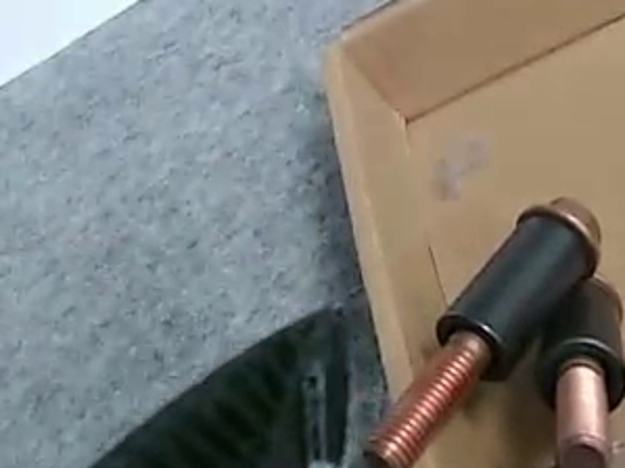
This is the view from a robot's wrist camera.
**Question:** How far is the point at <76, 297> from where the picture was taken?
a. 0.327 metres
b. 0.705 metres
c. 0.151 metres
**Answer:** a

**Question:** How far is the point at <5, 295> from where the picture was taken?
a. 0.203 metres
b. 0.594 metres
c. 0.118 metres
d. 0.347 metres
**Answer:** d

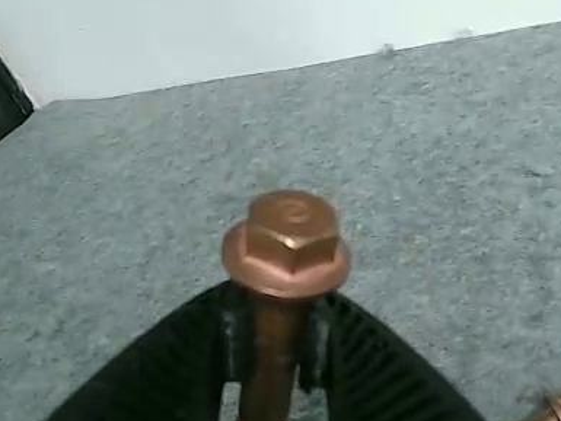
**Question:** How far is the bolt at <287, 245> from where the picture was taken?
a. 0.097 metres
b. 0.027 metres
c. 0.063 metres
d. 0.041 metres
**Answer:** a

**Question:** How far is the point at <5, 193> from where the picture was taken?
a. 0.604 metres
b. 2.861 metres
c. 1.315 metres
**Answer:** a

